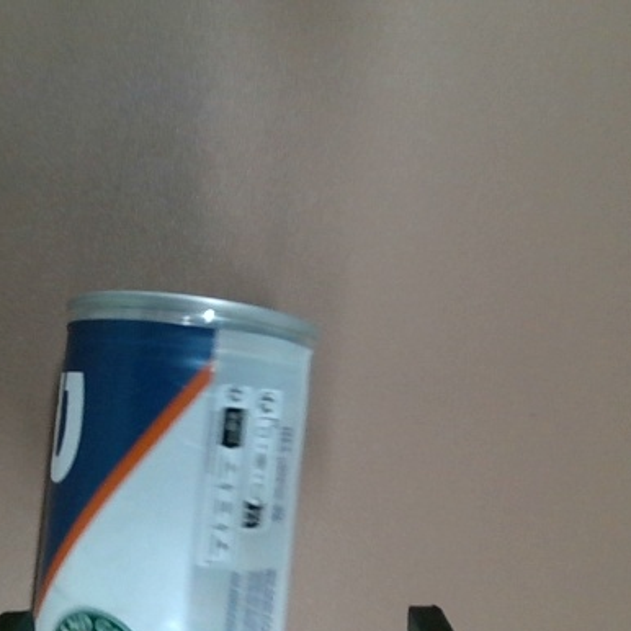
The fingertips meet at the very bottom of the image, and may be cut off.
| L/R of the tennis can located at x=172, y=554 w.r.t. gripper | left |
